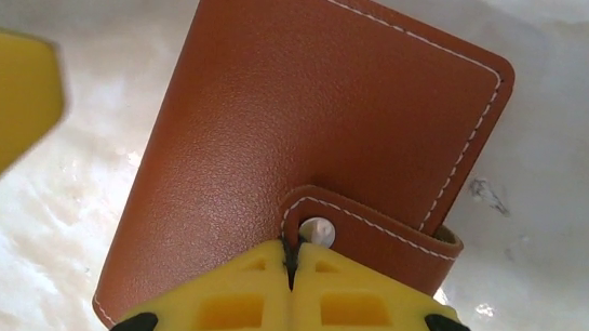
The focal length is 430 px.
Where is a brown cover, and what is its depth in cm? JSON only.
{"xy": [306, 84], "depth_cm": 9.5}
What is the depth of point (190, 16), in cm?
12.0
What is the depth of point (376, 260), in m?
0.095
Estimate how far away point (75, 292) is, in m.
0.140
